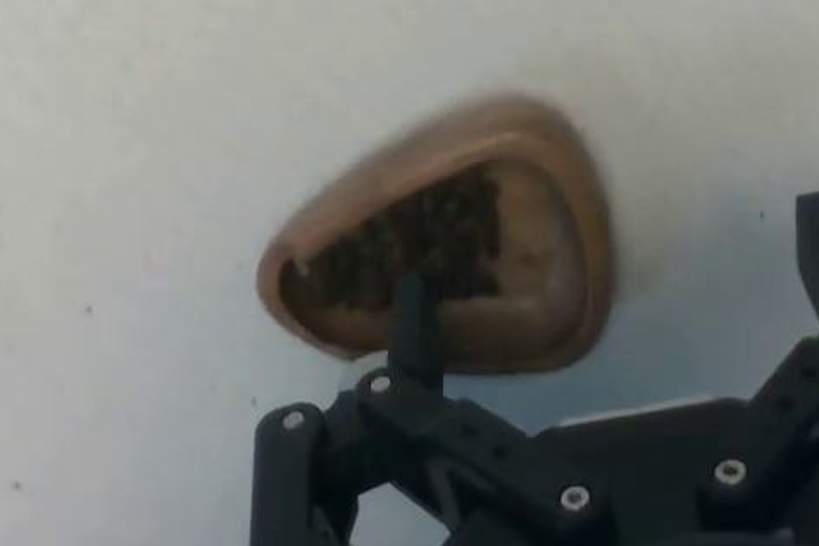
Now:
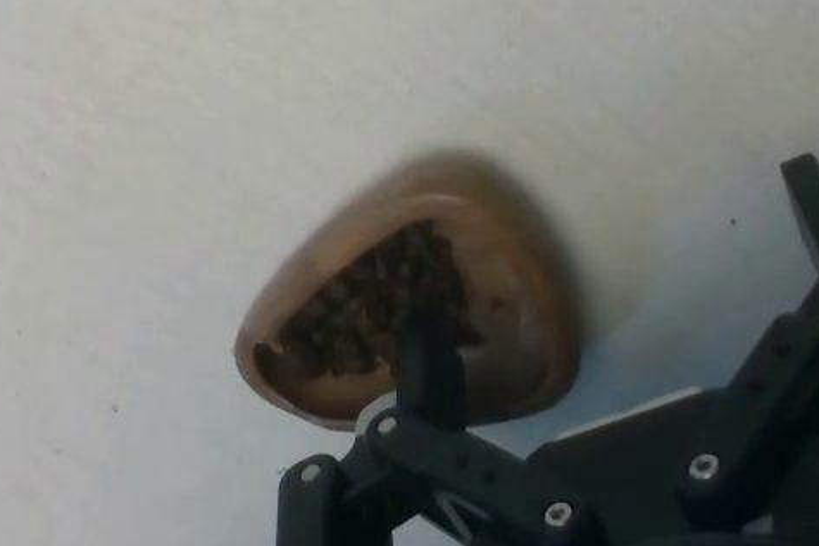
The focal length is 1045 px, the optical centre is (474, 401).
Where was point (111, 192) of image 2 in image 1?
[155, 73]
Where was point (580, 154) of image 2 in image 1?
[642, 121]
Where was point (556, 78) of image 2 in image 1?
[641, 42]
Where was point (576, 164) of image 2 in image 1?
[636, 131]
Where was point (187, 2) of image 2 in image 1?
out of view
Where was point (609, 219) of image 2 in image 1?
[652, 190]
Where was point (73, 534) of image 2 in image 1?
out of view
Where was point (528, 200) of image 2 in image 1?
[582, 158]
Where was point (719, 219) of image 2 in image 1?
[751, 207]
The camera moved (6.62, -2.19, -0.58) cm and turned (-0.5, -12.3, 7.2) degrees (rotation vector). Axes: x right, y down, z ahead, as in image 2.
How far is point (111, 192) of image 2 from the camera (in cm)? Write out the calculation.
Same point in image 1: (155, 73)
Lens distortion: small
Without the rotation = (155, 73) rotated by (0.5, 12.3, -7.2) degrees = (351, 105)
Shift in x = 351 - 111 = 240 px
Pixels from centre = 351 - 474 = -123 px
Depth = (focal length × move right - pixels from centre × move ahead) / shift = (1045 × 6.62 - (-123) × (-0.58)) / 240 = (6917.9 - 71.34) / 240 = 6846.56 / 240 = 28.5 cm
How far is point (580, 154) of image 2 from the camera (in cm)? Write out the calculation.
Same point in image 1: (642, 121)
Lens distortion: small
Without the rotation = (642, 121) rotated by (0.5, 12.3, -7.2) degrees = (844, 60)
Shift in x = 844 - 580 = 264 px
Pixels from centre = 844 - 474 = 370 px
Depth = (focal length × move right - pixels from centre × move ahead) / shift = (1045 × 6.62 - 370 × (-0.58)) / 264 = (6917.9 - (-214.6)) / 264 = 7132.5 / 264 = 27.0 cm
